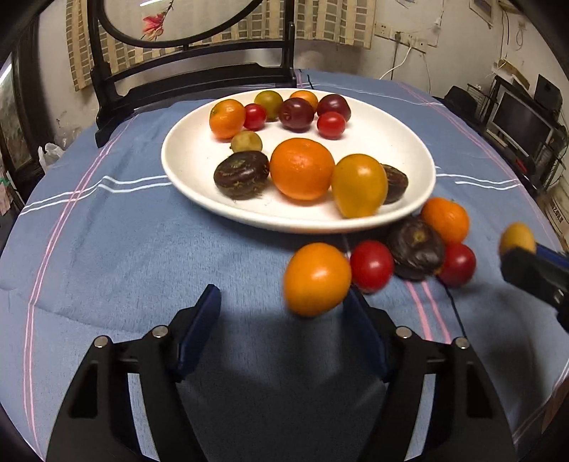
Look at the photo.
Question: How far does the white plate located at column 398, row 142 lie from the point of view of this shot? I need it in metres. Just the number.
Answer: 0.204

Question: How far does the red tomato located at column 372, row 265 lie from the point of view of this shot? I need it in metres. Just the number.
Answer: 0.110

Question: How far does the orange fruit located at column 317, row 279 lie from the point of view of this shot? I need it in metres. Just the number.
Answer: 0.098

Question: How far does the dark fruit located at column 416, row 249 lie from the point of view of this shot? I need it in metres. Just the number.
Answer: 0.111

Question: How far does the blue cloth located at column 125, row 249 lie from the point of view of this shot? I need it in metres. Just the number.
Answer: 0.134

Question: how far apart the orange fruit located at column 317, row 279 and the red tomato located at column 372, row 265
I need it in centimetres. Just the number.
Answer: 3.5

